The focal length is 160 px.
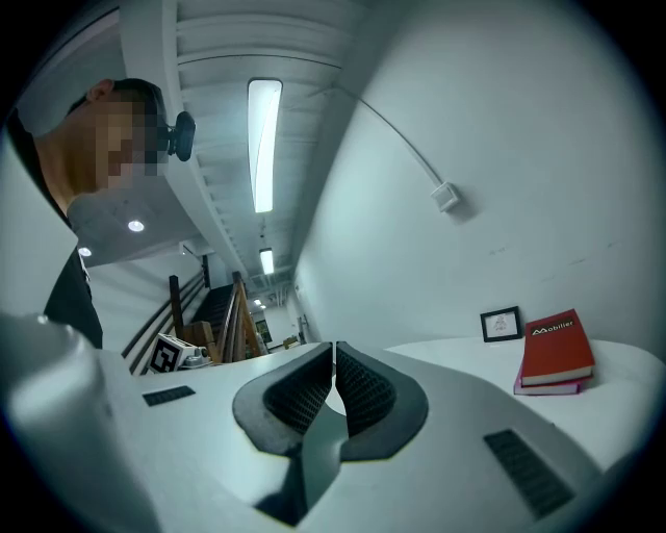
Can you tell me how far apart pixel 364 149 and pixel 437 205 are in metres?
0.61

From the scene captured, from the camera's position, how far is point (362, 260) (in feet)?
3.83

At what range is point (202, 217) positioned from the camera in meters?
1.32

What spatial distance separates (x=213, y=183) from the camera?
1277 millimetres

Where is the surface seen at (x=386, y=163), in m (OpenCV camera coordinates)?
(0.286, -0.546, 0.733)

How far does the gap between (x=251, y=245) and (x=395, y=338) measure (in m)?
2.67

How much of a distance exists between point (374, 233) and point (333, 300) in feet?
3.75

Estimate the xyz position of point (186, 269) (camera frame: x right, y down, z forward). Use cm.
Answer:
(-371.9, 8.0, 315.2)

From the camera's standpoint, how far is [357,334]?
4.973ft

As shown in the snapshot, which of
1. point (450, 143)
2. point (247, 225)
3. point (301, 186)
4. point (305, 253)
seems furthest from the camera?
point (305, 253)

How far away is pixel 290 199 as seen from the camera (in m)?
1.99

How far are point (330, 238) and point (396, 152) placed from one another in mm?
1034

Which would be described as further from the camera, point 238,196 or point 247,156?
point 238,196

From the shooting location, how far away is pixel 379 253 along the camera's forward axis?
0.98 meters

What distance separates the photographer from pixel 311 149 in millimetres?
1383

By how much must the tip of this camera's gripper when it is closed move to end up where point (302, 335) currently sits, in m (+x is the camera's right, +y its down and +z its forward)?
(-0.815, 1.813, 3.855)

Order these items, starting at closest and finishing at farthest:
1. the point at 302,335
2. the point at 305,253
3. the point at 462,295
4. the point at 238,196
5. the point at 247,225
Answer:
the point at 462,295 < the point at 238,196 < the point at 247,225 < the point at 305,253 < the point at 302,335

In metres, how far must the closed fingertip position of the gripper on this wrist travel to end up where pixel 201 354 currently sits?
0.29

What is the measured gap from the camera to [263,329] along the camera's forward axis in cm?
426.9

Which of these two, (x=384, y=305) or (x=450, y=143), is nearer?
(x=450, y=143)

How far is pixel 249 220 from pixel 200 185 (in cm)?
98.1

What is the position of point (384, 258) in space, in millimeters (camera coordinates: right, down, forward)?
(318, -45, 946)

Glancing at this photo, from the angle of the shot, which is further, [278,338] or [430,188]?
[278,338]

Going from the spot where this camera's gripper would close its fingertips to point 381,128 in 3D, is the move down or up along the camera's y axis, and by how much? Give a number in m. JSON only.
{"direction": "up", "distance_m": 0.795}

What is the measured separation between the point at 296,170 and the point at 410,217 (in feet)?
4.71

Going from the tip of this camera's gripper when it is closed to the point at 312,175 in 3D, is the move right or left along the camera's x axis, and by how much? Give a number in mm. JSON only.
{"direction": "left", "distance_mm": 218}

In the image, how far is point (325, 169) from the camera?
1.32 meters
